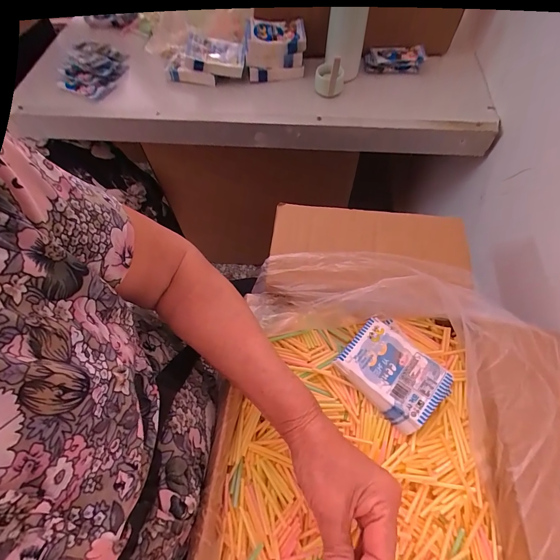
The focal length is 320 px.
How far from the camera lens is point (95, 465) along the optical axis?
21.7cm

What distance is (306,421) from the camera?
27.4 centimetres

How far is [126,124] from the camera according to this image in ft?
1.87

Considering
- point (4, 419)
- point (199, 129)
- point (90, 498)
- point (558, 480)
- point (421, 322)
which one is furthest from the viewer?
point (199, 129)

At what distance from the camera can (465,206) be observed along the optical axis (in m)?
0.71

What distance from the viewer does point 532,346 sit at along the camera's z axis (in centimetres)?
34.2

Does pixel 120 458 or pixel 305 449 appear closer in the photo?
pixel 120 458

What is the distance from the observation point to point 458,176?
633 mm

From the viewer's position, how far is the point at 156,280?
304 millimetres

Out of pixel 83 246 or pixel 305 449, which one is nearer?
pixel 83 246

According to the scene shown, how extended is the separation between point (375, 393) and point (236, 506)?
0.18 m

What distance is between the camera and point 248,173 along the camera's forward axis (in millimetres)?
679

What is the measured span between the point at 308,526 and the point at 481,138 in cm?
61.8

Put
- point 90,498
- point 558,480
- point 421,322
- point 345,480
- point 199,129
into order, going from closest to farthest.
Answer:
point 90,498 → point 345,480 → point 558,480 → point 421,322 → point 199,129

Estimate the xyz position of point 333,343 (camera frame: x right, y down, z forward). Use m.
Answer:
(0.065, 0.077, 0.392)

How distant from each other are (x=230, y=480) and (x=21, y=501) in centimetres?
19.8

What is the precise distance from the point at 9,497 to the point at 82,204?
0.18m

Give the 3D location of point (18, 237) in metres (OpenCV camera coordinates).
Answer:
(-0.154, -0.025, 0.190)

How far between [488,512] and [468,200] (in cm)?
58.5

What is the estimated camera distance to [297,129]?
55.5 cm

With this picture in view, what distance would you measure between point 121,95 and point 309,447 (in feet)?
2.51

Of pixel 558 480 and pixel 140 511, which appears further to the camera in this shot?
pixel 558 480

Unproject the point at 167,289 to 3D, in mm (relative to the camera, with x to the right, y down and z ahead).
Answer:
(-108, 9, 309)
